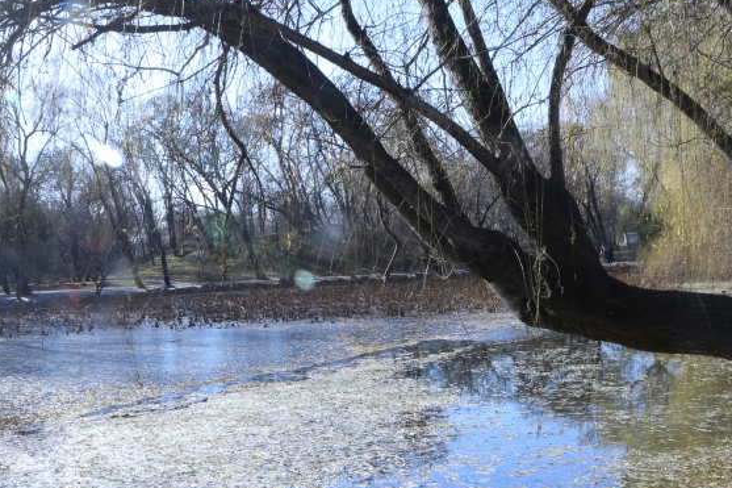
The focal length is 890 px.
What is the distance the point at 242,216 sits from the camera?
9.60 feet

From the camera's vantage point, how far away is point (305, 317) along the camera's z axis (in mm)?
18950

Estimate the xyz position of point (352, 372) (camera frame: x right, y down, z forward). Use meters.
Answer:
(-0.16, 1.62, 11.10)

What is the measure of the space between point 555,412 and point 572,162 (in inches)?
174

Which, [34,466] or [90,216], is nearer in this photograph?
[34,466]

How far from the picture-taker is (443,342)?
1398 cm

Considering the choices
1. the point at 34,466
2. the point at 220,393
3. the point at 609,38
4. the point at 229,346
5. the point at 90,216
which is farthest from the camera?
the point at 90,216

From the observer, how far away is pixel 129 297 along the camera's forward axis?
2643 cm

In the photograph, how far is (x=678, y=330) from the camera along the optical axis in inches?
103

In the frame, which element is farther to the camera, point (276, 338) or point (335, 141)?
point (276, 338)

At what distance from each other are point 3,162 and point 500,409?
6.48 meters

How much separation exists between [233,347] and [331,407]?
601 cm

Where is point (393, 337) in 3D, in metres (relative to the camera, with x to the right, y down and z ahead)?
(0.47, 1.58, 14.93)

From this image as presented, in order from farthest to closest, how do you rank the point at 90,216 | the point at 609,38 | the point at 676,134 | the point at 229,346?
1. the point at 90,216
2. the point at 229,346
3. the point at 676,134
4. the point at 609,38

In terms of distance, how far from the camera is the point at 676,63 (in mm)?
3363

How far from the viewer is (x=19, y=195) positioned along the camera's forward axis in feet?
12.5

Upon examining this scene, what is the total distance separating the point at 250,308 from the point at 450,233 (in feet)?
61.7

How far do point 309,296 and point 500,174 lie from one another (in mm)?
20687

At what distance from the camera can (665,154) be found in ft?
15.4

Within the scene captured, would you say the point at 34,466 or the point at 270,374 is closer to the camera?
the point at 34,466

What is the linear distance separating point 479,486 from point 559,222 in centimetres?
364

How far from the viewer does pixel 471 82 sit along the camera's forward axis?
274 cm

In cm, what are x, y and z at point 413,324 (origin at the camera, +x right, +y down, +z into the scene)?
(91, 154, 1696)
